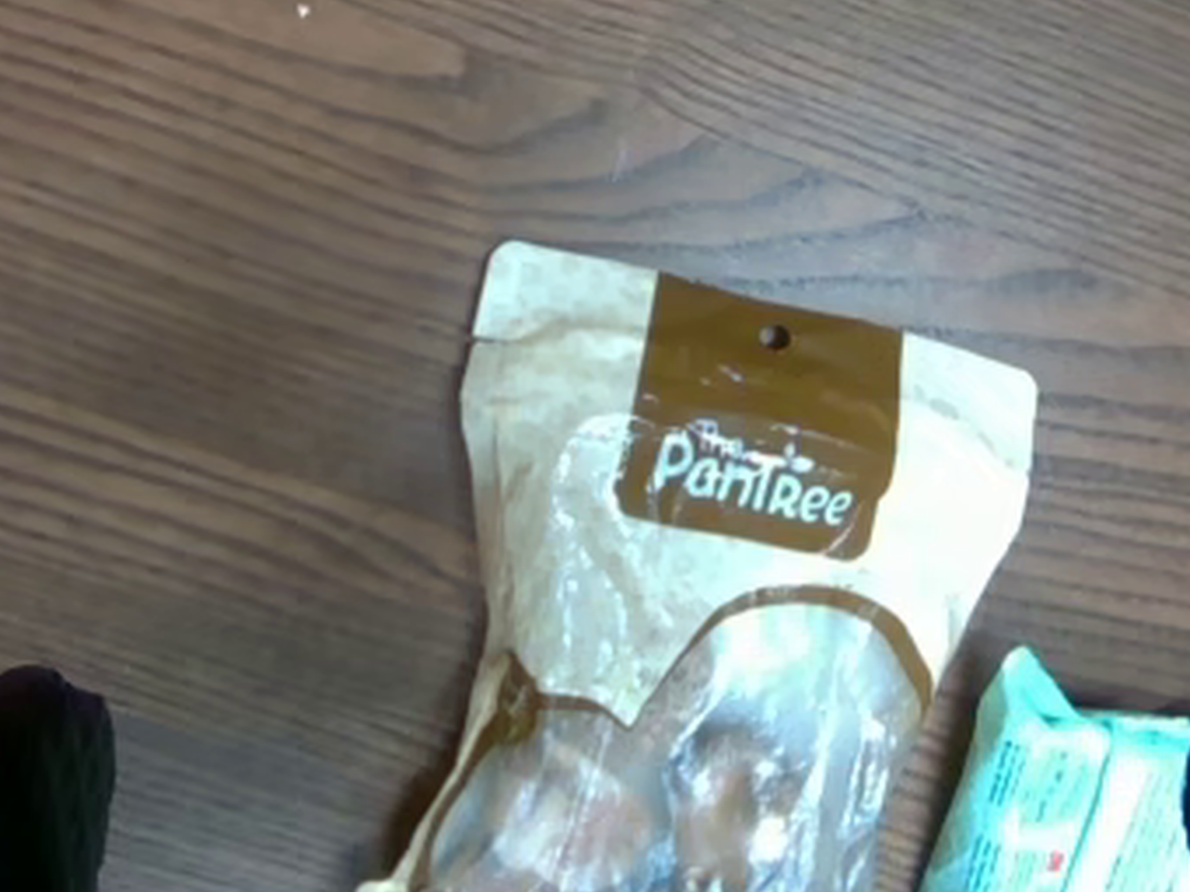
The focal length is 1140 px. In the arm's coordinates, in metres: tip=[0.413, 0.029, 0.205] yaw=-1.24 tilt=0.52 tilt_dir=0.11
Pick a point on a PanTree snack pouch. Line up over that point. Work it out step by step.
PanTree snack pouch: pixel (754, 456)
Spot straight below the gripper: (542, 510)
Error right in the picture: about 0.052 m
Error up in the picture: about 0.013 m
Picture right, in the arm's axes = (cos(yaw), sin(yaw)) = (cos(-1.24), sin(-1.24)) = (0.325, -0.946)
Picture up, in the arm's axes = (-sin(yaw), cos(yaw)) = (0.946, 0.325)
Move = error right * picture right + error up * picture up = 0.052 * (0.325, -0.946) + 0.013 * (0.946, 0.325) = (0.029, -0.045) m
Target = tip + move = (0.413, 0.029) + (0.029, -0.045) = (0.442, -0.016) m
Distance to move = sqrt(0.029^2 + (-0.045)^2) = 0.054 m
Lined up already (within 0.02 m)? 0.054 >= 0.02, so no
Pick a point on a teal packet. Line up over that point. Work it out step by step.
Teal packet: pixel (1065, 886)
Spot straight below the gripper: (542, 510)
Error right in the picture: about 0.134 m
Error up in the picture: about -0.097 m
Picture right, in the arm's axes = (cos(yaw), sin(yaw)) = (cos(-1.24), sin(-1.24)) = (0.325, -0.946)
Picture up, in the arm's axes = (-sin(yaw), cos(yaw)) = (0.946, 0.325)
Move = error right * picture right + error up * picture up = 0.134 * (0.325, -0.946) + (-0.097) * (0.946, 0.325) = (-0.048, -0.158) m
Target = tip + move = (0.413, 0.029) + (-0.048, -0.158) = (0.365, -0.129) m
Distance to move = sqrt((-0.048)^2 + (-0.158)^2) = 0.165 m
Lined up already (within 0.02 m)? 0.165 >= 0.02, so no
